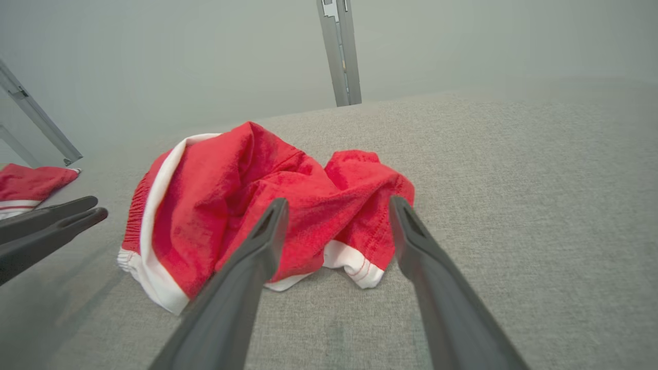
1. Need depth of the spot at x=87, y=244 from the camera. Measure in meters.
About 0.26 meters.
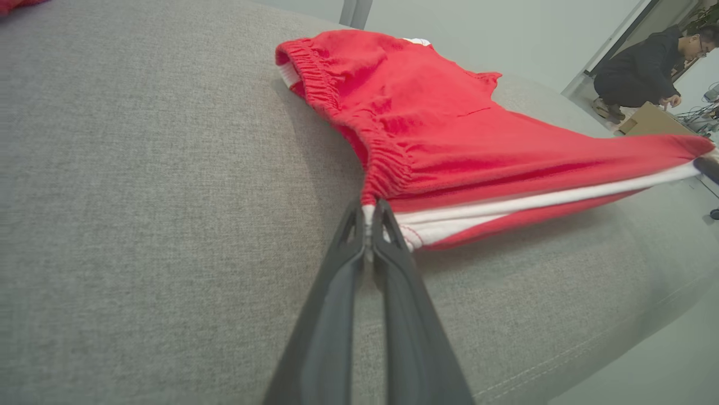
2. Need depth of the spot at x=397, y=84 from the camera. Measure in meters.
About 0.24 meters.
